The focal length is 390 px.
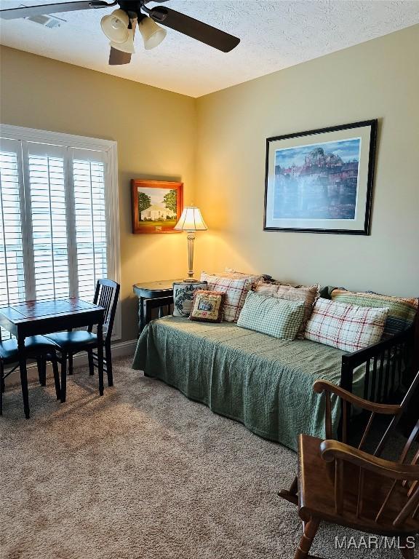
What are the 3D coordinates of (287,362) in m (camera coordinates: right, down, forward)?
(0.51, 0.54, 2.55)

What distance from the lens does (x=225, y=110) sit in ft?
13.5

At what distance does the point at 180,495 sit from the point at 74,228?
98.4 inches

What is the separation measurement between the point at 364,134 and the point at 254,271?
5.31ft

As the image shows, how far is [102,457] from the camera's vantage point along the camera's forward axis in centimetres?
238

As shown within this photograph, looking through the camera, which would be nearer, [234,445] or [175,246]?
[234,445]

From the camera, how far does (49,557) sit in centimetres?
169

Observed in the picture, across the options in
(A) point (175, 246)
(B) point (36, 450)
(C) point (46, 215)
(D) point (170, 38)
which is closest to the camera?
(B) point (36, 450)

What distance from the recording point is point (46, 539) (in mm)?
1785

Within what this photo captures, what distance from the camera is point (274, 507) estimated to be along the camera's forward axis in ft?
6.55

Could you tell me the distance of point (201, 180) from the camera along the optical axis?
14.7 feet

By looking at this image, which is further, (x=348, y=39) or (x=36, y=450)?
(x=348, y=39)

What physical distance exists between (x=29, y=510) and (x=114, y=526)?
457mm

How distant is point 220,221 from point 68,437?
2.63m

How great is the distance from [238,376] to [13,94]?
2.87 meters

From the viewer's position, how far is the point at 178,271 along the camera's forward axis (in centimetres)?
457

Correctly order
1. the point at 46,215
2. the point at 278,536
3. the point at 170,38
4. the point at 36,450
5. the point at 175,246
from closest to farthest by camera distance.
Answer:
the point at 278,536 → the point at 36,450 → the point at 170,38 → the point at 46,215 → the point at 175,246

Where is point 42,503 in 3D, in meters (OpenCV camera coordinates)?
(-0.85, 1.14, 2.01)

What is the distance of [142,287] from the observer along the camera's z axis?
393 cm

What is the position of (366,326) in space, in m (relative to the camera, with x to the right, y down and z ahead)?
(1.06, 0.32, 2.64)

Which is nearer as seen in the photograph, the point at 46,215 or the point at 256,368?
the point at 256,368

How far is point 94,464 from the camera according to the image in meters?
2.32

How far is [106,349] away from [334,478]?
224 centimetres
